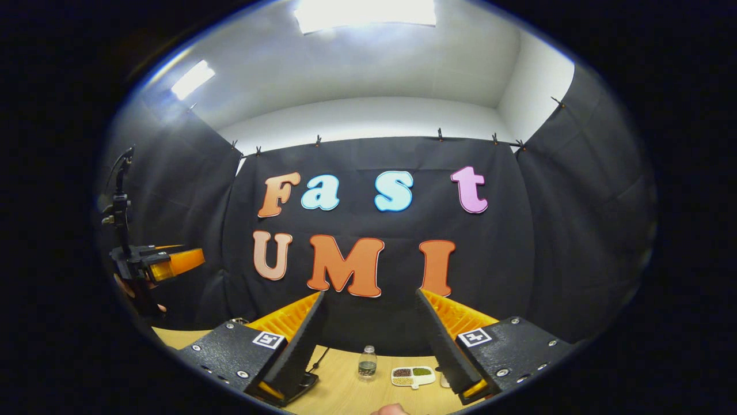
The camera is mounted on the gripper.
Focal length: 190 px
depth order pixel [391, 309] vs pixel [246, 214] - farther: pixel [246, 214]
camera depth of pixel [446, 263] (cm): 67.5
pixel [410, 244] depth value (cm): 71.9
